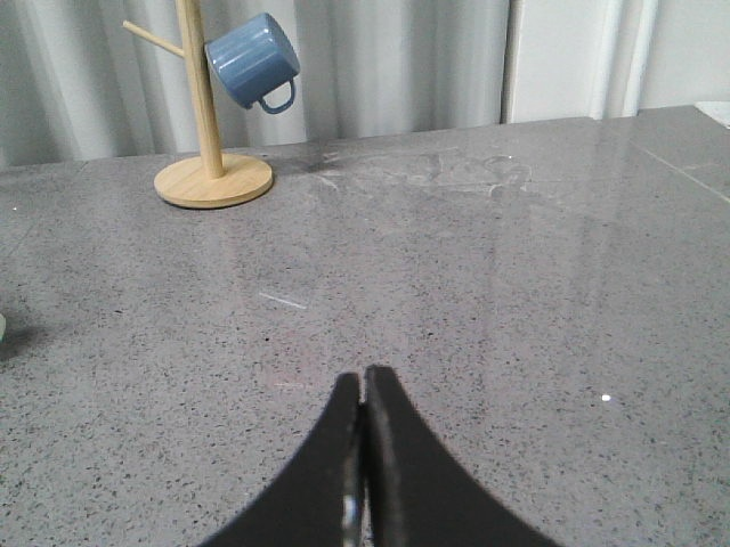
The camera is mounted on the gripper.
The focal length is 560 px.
Operator: If I'm looking through this camera, how far away is the spot at (91, 225)?
Robot: I'd say 22.1 inches.
Operator: Please estimate how far the spot at (264, 507) lies from the spot at (139, 392).
Robot: Straight line: 12.5 inches.
Operator: Which object lies further away from the lens, the spot at (689, 127) or the spot at (501, 416)?
Robot: The farther one is the spot at (689, 127).
Operator: Judging from the image, how far is the spot at (689, 127) from the spot at (283, 122)?
Robot: The distance is about 20.9 inches.
Operator: Can you tell how far the spot at (139, 392) is from the camera?
Robot: The camera is 13.9 inches from the spot at (139, 392).
Operator: How far back is the spot at (283, 122) relative to the spot at (264, 507), as seen by the camera?
Robot: 27.5 inches, approximately.
